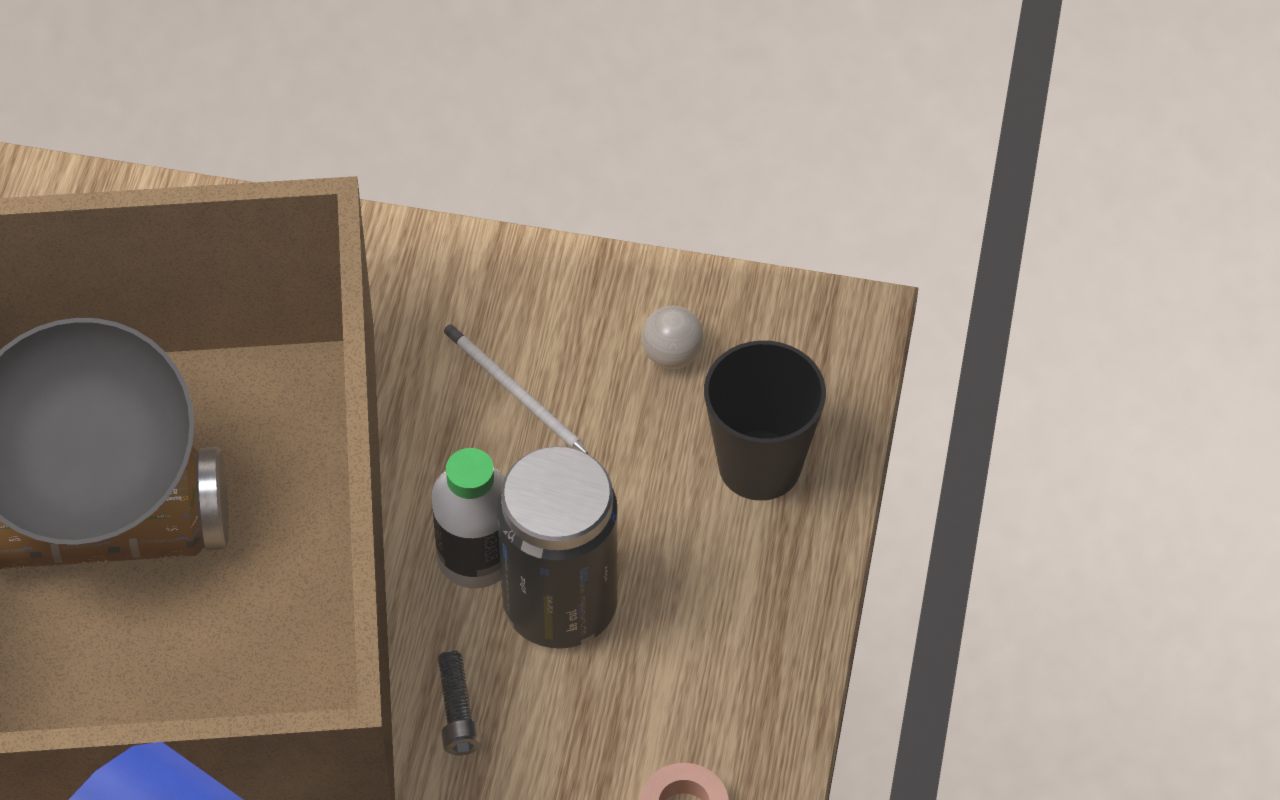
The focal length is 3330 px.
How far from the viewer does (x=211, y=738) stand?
6.307 feet

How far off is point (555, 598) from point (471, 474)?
9.4 centimetres

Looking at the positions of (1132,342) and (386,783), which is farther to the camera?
(1132,342)

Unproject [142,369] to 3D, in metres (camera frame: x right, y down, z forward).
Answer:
(-0.318, -0.020, 2.128)

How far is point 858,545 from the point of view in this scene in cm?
219.4

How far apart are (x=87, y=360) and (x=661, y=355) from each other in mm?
384

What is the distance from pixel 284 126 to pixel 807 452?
4.667 feet

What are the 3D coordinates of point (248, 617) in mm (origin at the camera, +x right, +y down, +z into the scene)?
(-254, 141, 2158)

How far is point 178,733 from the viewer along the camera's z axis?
1.924 meters

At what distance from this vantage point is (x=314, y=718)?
75.97 inches

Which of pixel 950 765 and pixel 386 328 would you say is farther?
pixel 950 765

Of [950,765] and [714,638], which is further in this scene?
[950,765]

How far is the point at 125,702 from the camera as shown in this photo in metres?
2.123

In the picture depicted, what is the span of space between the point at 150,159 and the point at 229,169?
0.084 meters

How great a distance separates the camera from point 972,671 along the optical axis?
10.291 ft

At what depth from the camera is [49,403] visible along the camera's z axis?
2.137 meters

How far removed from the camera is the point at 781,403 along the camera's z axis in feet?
7.254
